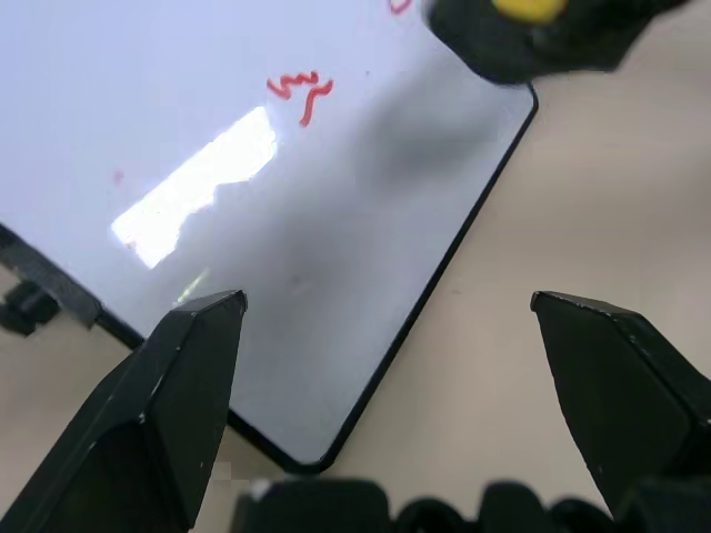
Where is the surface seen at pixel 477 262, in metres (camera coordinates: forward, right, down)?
(0.220, 0.061, -0.003)

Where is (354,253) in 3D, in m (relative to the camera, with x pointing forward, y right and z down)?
(0.189, 0.000, -0.007)

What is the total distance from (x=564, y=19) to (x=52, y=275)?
0.153 metres

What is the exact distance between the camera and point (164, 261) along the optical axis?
0.150 meters

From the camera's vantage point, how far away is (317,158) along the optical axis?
0.190m

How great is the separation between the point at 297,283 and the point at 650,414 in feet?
0.414

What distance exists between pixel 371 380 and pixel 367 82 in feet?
0.464

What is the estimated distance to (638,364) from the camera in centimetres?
6.8

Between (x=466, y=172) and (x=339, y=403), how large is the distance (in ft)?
0.459

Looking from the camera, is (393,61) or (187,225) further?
(393,61)

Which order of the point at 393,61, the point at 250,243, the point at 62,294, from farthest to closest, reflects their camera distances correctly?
the point at 393,61 > the point at 250,243 > the point at 62,294

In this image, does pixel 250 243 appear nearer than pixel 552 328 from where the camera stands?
No

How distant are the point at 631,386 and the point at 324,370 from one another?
4.56 inches

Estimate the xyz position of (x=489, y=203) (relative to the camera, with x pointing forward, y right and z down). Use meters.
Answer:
(0.241, 0.073, -0.036)

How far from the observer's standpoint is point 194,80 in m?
0.170

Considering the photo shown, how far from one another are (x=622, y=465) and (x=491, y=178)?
0.650 feet

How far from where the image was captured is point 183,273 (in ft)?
0.498

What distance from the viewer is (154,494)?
0.211 feet

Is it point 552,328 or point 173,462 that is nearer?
point 173,462

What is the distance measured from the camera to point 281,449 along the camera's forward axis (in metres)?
0.153

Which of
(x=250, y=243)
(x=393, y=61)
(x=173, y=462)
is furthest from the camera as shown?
(x=393, y=61)

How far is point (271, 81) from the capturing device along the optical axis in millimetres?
188

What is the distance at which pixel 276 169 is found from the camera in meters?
0.179
